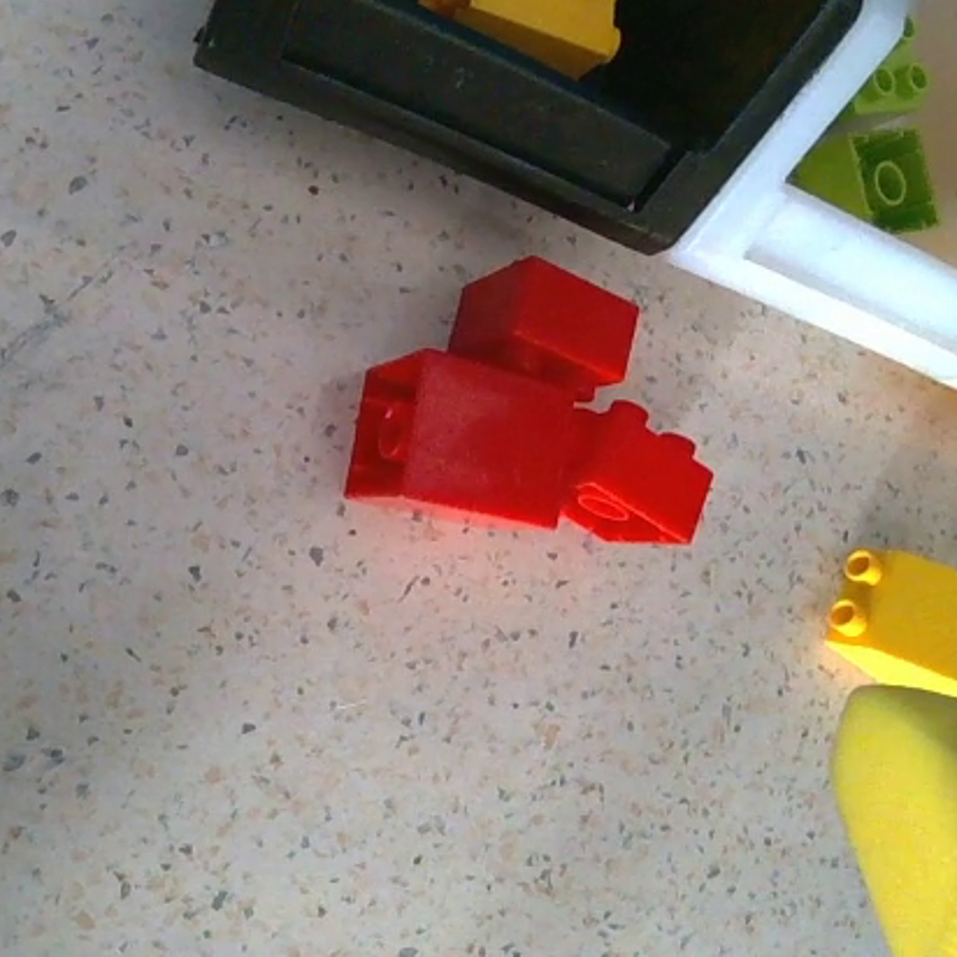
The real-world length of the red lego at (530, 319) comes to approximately four centimetres.
